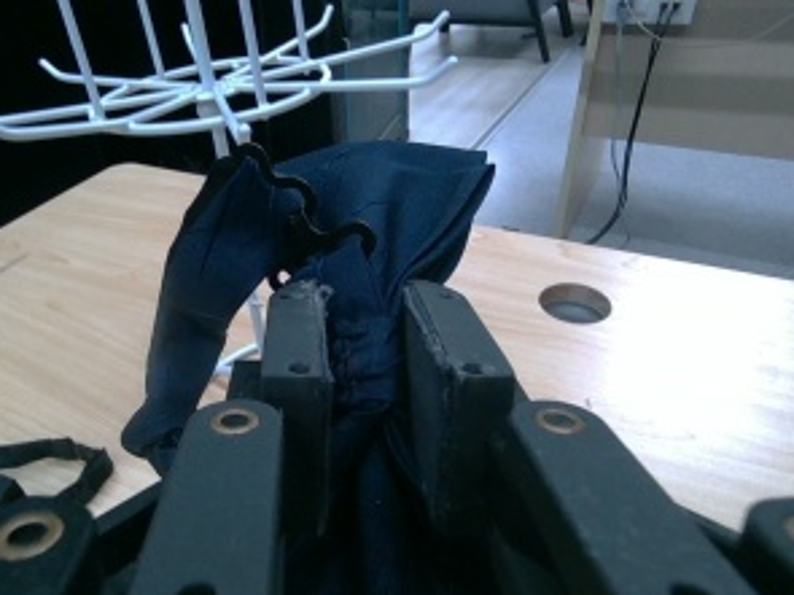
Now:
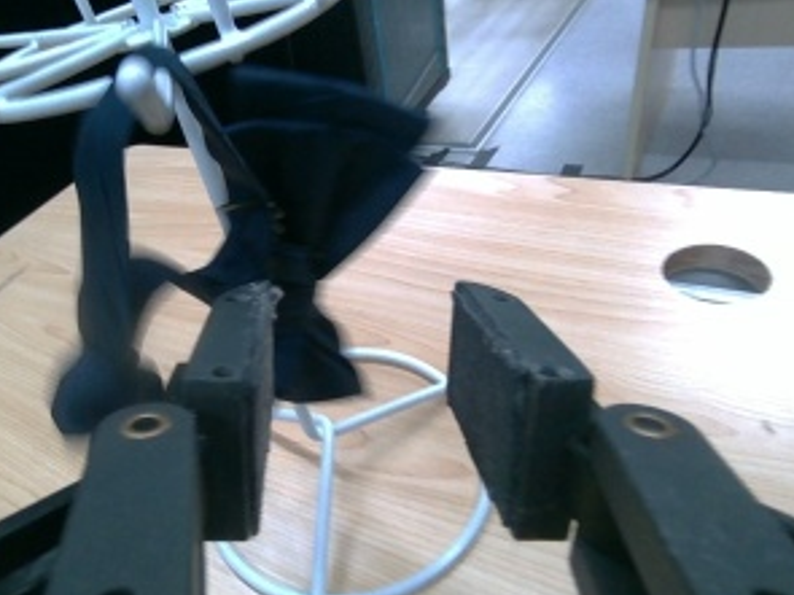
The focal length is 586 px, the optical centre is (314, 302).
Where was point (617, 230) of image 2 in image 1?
[512, 267]
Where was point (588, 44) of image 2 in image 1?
[533, 124]
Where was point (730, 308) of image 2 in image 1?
[580, 327]
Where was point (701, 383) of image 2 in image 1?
[551, 374]
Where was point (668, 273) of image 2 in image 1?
[544, 302]
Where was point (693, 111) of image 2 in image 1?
[613, 192]
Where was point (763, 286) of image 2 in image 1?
[605, 315]
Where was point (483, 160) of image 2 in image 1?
hidden
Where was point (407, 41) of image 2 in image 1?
[373, 101]
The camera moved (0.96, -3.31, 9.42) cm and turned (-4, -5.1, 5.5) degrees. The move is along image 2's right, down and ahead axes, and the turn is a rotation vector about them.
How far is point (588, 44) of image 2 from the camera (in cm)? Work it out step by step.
Match in image 1: (533, 124)
Lens distortion: small
With the camera's turn undone = (533, 124) rotated by (4, 5.1, -5.5) degrees = (580, 46)
Disparity in x = 580 - 588 = -8 px, too small to triangulate
Estimated depth ≈ 211.0 cm
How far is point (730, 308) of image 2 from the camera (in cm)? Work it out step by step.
Match in image 1: (580, 327)
Lens distortion: small
With the camera's turn undone = (580, 327) rotated by (4, 5.1, -5.5) degrees = (645, 257)
Disparity in x = 645 - 730 = -85 px
Pixels from centre = 645 - 314 = 331 px
Depth = (focal length × move right - pixels from centre × move ahead) / disparity = (586 × 0.96 - 331 × 9.42) / (-85) = (562.56 - 3118.02) / (-85) = -2555.46 / (-85) = 30.1 cm
